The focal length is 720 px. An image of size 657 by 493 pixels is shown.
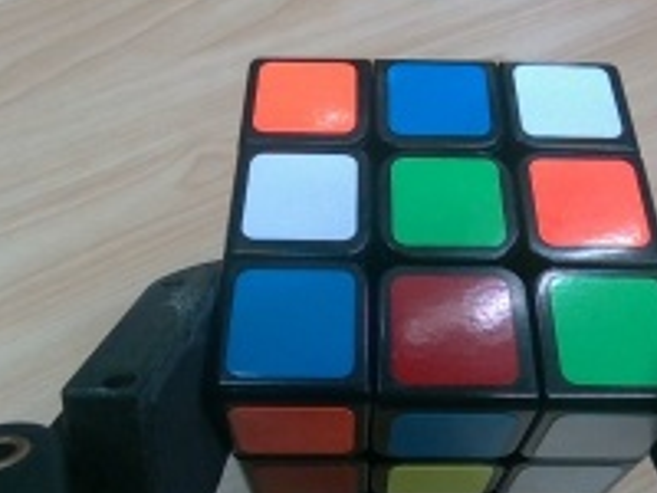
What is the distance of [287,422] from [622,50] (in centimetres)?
20.5

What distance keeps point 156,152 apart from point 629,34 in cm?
16.3

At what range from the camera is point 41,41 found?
24.4 cm

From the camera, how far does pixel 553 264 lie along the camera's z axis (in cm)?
8.8

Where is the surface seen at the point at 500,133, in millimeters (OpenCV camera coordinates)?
(24, -16, 100)

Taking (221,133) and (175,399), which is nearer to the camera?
(175,399)

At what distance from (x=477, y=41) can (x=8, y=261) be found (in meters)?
0.16

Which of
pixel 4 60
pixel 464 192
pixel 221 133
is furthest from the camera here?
pixel 4 60

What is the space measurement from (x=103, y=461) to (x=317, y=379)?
0.080 feet

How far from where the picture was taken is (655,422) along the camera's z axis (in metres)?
0.08

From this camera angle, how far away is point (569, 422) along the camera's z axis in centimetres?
8.2

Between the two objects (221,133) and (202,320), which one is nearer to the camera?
(202,320)

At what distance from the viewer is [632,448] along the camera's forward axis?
0.09 meters

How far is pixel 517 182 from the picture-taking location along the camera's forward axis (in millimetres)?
95

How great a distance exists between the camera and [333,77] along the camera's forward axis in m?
0.11

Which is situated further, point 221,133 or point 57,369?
point 221,133

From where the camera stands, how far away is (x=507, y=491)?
9.8 cm

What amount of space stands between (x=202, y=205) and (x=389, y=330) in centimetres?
12.7

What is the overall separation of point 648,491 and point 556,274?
0.09 metres

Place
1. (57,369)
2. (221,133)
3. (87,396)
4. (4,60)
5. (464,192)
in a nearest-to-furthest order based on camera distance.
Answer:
(87,396)
(464,192)
(57,369)
(221,133)
(4,60)

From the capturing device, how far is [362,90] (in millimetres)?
105

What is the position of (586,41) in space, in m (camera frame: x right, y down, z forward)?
(0.088, -0.070, 0.241)

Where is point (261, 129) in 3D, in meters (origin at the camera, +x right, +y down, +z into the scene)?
(-0.009, -0.016, 0.102)
